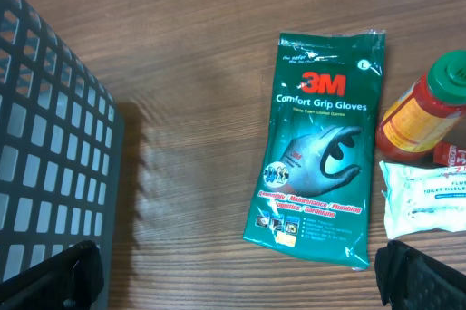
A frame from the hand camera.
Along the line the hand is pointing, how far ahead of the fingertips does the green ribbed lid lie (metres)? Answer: 0.143
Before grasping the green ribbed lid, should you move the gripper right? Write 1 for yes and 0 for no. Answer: 1
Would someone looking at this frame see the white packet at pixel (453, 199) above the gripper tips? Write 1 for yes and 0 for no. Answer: 1
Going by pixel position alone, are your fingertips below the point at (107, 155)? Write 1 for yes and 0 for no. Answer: 1
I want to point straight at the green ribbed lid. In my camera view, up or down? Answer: up
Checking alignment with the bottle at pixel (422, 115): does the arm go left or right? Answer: right
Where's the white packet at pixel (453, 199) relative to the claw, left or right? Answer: right
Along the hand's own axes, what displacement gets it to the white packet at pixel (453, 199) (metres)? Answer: 0.213 right / 0.102 down / 0.174 forward
